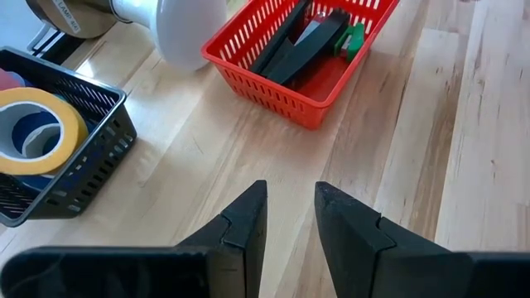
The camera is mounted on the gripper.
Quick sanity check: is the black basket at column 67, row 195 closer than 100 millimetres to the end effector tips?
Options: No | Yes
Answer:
No
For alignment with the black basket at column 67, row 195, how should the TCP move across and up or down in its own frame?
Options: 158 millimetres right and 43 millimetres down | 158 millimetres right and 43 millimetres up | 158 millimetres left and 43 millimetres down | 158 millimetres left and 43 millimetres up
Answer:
158 millimetres left and 43 millimetres down
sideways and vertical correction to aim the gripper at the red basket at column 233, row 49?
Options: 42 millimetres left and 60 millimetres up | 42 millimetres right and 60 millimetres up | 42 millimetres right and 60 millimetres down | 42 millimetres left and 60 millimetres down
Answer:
42 millimetres left and 60 millimetres up
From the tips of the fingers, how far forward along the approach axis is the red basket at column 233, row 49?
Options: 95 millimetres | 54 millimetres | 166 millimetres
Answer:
166 millimetres
